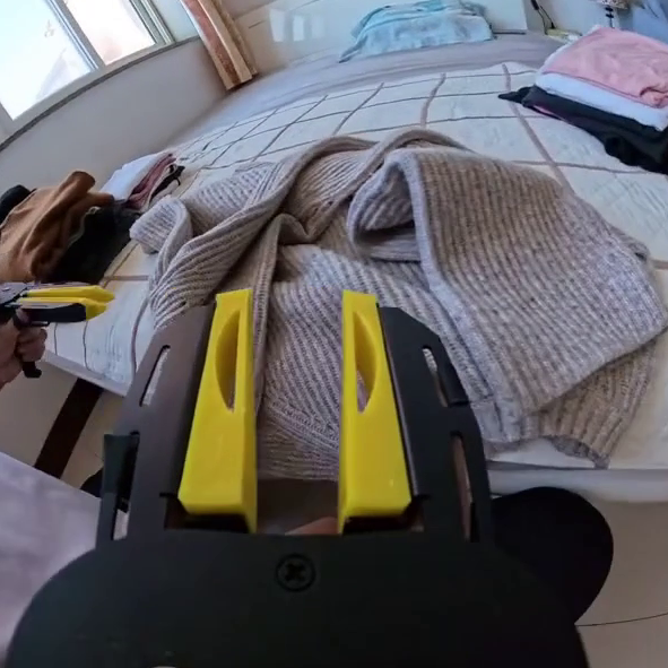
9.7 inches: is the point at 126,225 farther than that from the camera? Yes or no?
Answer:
yes
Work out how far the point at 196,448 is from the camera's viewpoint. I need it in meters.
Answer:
That's 0.066 meters.
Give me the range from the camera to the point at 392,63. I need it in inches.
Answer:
Looks like 37.4 inches.
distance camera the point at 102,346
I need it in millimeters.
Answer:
The camera is 425 millimeters from the point at 102,346.
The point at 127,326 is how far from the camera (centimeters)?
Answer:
It's about 40.2 centimeters away.
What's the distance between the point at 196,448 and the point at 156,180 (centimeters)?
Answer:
About 80.2 centimeters apart.
